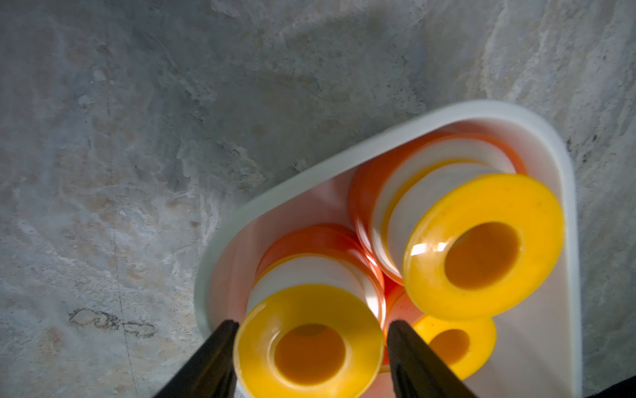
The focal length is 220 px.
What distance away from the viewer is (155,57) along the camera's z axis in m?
0.130

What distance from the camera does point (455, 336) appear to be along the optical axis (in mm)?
136

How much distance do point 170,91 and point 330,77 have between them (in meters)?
0.098

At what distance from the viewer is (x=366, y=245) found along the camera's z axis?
13.0cm

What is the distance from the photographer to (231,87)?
13.6 centimetres

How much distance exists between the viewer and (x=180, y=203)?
0.504ft

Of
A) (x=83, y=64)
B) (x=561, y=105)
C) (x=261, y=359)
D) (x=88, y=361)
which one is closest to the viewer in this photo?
(x=261, y=359)

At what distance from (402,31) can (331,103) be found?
5.7 cm

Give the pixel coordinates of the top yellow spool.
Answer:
(307, 305)

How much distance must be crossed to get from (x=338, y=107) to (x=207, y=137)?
86 millimetres

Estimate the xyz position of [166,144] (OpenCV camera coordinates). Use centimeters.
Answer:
(-9.5, -3.5, 14.3)

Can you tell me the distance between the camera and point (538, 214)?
86mm

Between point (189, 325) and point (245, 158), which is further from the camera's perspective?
point (189, 325)

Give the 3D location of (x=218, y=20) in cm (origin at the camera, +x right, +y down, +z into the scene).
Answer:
(-5.5, -9.7, 12.7)

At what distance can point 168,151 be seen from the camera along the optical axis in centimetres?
14.4

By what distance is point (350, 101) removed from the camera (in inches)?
5.57

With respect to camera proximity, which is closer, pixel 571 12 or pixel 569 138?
pixel 571 12

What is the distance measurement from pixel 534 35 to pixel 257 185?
0.196 meters
